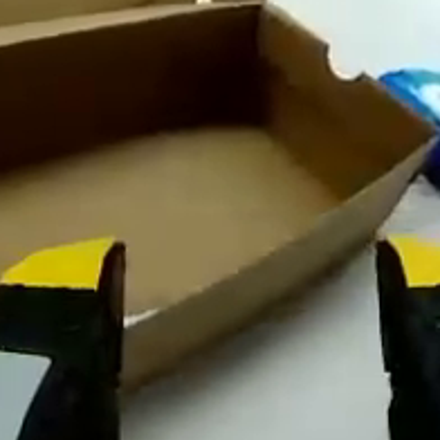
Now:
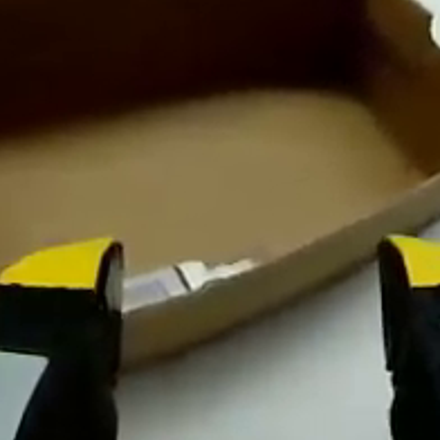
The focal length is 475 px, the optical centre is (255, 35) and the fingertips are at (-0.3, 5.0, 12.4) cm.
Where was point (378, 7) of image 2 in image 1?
[272, 43]
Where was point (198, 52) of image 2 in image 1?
[99, 103]
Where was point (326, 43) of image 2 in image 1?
[228, 81]
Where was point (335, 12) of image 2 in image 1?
[233, 50]
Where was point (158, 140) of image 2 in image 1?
[67, 191]
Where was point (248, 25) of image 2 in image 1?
[144, 73]
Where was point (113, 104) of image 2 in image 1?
[22, 160]
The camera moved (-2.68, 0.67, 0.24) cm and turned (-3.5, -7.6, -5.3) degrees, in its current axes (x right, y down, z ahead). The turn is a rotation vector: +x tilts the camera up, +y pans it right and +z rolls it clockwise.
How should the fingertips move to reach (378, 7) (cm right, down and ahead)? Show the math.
In image 1: (272, 43)
Lens distortion: small
Corrected for the turn = (272, 43) rotated by (3.5, 7.6, 5.3) degrees = (336, 18)
Disparity in x = 336 − 378 = -42 px
Pixels from centre = 336 − 255 = 81 px
Depth = (focal length × move right − pixels from centre × move ahead) ÷ disparity = (475 × (-2.68) − 81 × 0.24) ÷ (-42) = (-1273 − 19.44) ÷ (-42) = -1292.44 ÷ (-42) = 30.8 cm
Right of the camera ≈ 8.1 cm
Down from the camera ≈ -1.8 cm
From the fingertips = (right, down, depth) − fingertips = (8.1, -1.8, 30.8) − (-0.3, 5.0, 12.4) = (8.4, -6.8, 18.4) cm
If I closed now, would that point be between the fingertips? no
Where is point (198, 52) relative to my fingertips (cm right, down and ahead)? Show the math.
In image 1: (99, 103)
Lens distortion: too large to triangulate
Depth ≈ 28.5 cm
Right of the camera = (x − centre x) × depth ÷ focal length = (198 − 255) × 28.5 ÷ 475 = -3.4 cm
Down from the camera = (y − centre y) × depth ÷ focal length = (52 − 35) × 28.5 ÷ 475 = 1.0 cm
From the fingertips = (right, down, depth) − fingertips = (-3.4, 1.0, 28.5) − (-0.3, 5.0, 12.4) = (-3.1, -4.0, 16.1) cm
If I closed now, would that point be between the fingertips? no
